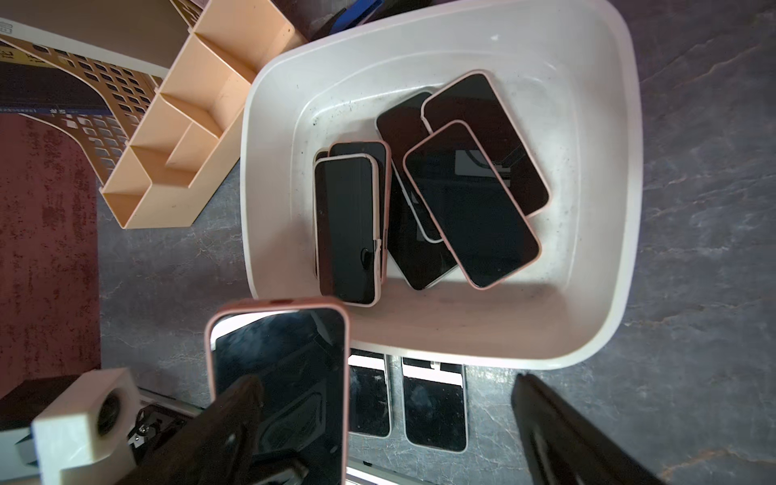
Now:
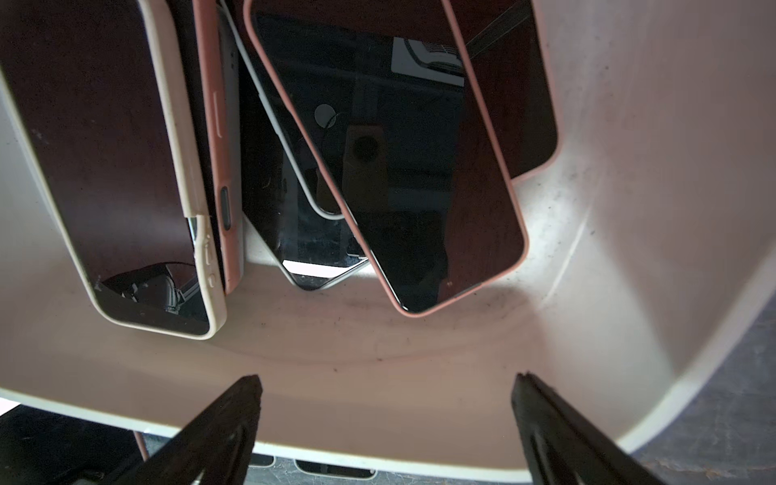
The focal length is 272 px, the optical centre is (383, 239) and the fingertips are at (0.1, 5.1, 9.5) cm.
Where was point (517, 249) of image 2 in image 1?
[535, 250]
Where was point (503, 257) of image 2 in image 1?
[529, 255]
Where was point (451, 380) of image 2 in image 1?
[508, 331]
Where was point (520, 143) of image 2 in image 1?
[529, 199]
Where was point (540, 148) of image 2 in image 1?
[540, 199]
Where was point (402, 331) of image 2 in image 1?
[476, 313]
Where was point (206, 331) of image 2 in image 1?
[372, 301]
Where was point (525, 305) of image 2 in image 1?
[555, 292]
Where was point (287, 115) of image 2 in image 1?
[415, 196]
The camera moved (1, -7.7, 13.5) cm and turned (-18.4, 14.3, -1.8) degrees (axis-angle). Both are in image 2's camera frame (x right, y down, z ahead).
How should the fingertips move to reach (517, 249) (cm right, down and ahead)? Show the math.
Match in image 1: (535, 250)
Lens distortion: small
Without the rotation = (535, 250) rotated by (18.4, -14.3, 1.8) degrees = (460, 167)
Disparity in y = 167 - 249 = -82 px
Pixels from centre = 167 - 239 = -72 px
Depth = (focal length * move down - pixels from centre * move ahead) / disparity = (272 * (-7.7) - (-72) * 13.5) / (-82) = (-2094.4 - (-972)) / (-82) = -1122.4 / (-82) = 13.7 cm
Right of the camera = (x - centre x) * depth / focal length = (517 - 383) * 13.7 / 272 = 6.7 cm
Down from the camera = (y - centre y) * depth / focal length = (249 - 239) * 13.7 / 272 = 0.5 cm
Offset = (right, down, depth) - fingertips = (6.7, 0.5, 13.7) - (0.1, 5.1, 9.5) = (6.6, -4.6, 4.2) cm
Between the fingers? no
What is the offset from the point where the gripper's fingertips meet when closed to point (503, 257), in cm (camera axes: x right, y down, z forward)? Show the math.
Match in image 1: (529, 255)
Lens distortion: small
Without the rotation = (529, 255) rotated by (18.4, -14.3, 1.8) degrees = (454, 172)
Disparity in y = 172 - 257 = -85 px
Pixels from centre = 172 - 239 = -67 px
Depth = (focal length * move down - pixels from centre * move ahead) / disparity = (272 * (-7.7) - (-67) * 13.5) / (-85) = (-2094.4 - (-904.5)) / (-85) = -1189.9 / (-85) = 14.0 cm
Right of the camera = (x - centre x) * depth / focal length = (503 - 383) * 14.0 / 272 = 6.2 cm
Down from the camera = (y - centre y) * depth / focal length = (257 - 239) * 14.0 / 272 = 0.9 cm
Offset = (right, down, depth) - fingertips = (6.2, 0.9, 14.0) - (0.1, 5.1, 9.5) = (6.1, -4.2, 4.5) cm
Between the fingers? no
